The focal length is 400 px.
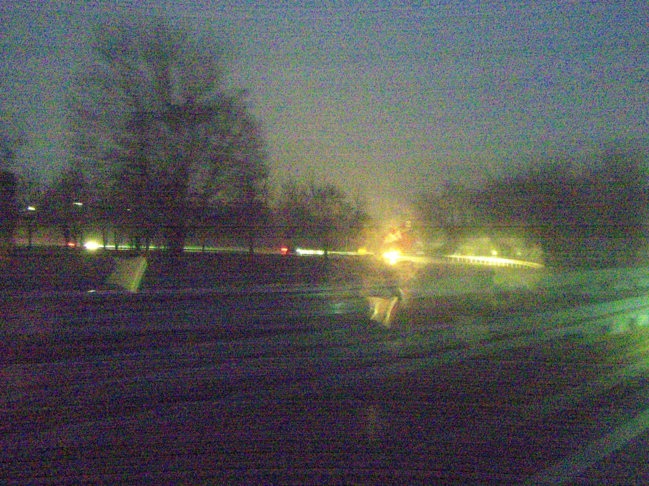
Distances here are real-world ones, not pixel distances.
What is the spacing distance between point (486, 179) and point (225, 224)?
147 feet

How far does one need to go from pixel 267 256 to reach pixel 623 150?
34711 mm

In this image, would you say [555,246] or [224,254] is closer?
[555,246]

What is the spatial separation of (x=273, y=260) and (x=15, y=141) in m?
22.4

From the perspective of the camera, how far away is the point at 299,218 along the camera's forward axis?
55.9m

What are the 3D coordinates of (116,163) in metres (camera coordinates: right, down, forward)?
(-10.94, -4.02, 20.72)

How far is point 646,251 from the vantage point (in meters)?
8.50

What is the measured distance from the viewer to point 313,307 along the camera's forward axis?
2.75 meters

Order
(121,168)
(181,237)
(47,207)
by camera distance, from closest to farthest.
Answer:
1. (121,168)
2. (47,207)
3. (181,237)

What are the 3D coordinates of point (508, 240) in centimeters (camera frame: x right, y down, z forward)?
(2482, -32, 5472)

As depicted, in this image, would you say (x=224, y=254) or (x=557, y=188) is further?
(x=224, y=254)

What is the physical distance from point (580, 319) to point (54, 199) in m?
30.3

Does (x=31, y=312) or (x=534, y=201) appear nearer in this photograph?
(x=31, y=312)

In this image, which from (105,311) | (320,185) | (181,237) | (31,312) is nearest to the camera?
(31,312)

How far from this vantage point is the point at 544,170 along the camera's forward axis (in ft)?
167

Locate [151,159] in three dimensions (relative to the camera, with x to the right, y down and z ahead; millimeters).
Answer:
(-8772, -4054, 19977)

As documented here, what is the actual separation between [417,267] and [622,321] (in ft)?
90.7

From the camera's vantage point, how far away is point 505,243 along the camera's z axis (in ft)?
180

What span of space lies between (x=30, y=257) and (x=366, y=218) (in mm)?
38760

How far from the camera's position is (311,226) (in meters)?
53.1

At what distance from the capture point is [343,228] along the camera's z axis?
5349 centimetres

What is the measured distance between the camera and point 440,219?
228ft

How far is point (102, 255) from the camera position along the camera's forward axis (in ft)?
144
